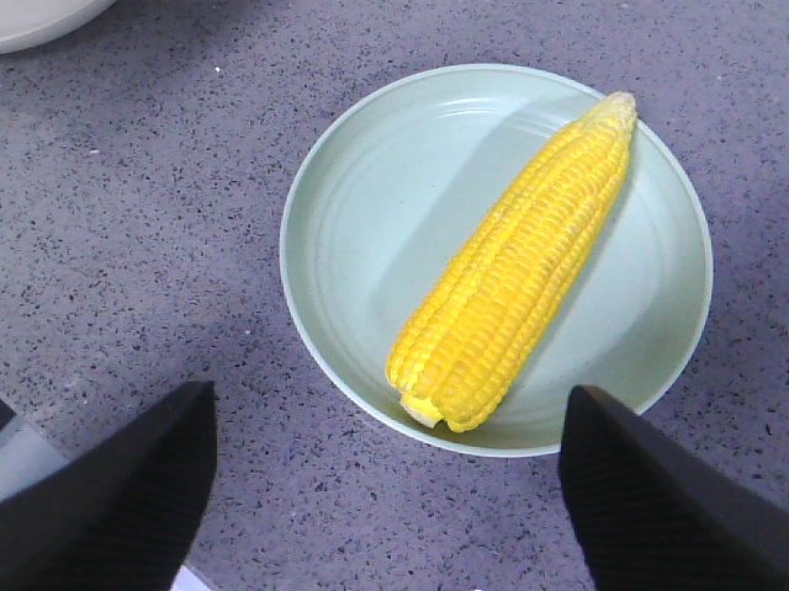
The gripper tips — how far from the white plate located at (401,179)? approximately 0.21 meters
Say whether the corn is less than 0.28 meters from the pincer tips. yes
